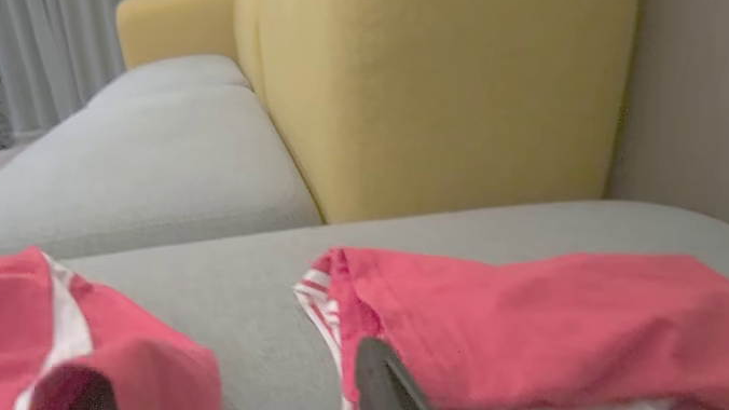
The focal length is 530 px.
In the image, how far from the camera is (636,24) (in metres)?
0.655

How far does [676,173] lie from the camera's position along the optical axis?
2.045 ft

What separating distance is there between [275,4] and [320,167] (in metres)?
0.538

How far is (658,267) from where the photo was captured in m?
0.313

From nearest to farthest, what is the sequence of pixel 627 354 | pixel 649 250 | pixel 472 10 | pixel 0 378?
pixel 0 378 < pixel 627 354 < pixel 649 250 < pixel 472 10

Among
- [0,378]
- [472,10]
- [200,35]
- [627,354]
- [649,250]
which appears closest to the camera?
[0,378]

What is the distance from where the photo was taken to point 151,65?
2.547 metres

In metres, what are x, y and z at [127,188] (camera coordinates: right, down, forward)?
(-0.313, -0.028, 0.685)

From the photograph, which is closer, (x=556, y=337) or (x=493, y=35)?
(x=556, y=337)

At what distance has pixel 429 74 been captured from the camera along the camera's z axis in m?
0.594

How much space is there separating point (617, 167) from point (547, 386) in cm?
54.4

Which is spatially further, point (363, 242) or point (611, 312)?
point (363, 242)

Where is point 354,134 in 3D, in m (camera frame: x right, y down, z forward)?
(-0.014, -0.076, 0.627)

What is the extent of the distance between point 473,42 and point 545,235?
231mm

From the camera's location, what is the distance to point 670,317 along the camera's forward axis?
0.764ft

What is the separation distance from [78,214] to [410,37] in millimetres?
433

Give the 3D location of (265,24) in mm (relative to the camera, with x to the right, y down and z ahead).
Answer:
(-236, -419, 1332)

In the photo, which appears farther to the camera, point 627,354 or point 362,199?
point 362,199

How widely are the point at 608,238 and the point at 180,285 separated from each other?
1.051 ft

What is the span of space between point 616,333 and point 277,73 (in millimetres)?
1020

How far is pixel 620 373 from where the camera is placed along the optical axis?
0.219m

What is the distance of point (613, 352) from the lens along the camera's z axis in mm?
219

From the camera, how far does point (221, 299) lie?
0.332 m
